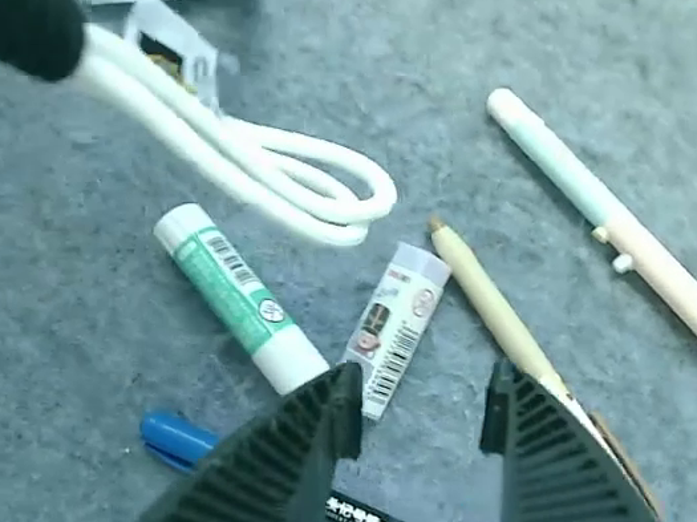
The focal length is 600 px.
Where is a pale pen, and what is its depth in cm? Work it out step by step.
Pixel: (643, 254)
Opposite edges: (616, 270), (652, 235)
Span in the image = sqrt((652 - 616)^2 + (270 - 235)^2) = 50 px
True span: about 1.7 cm
Distance from the camera = focal length * true span / span in the image = 600 * 1.7 / 50 = 20.4 cm
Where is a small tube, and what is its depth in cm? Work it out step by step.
Pixel: (397, 327)
Opposite edges: (361, 316), (418, 344)
Span in the image = sqrt((418 - 361)^2 + (344 - 316)^2) = 64 px
True span: about 2.2 cm
Distance from the camera = focal length * true span / span in the image = 600 * 2.2 / 64 = 20.6 cm
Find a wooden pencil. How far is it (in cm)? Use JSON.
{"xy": [497, 300], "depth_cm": 21.0}
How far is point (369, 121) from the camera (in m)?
0.233
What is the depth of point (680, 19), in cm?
22.8
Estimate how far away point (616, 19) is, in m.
0.230
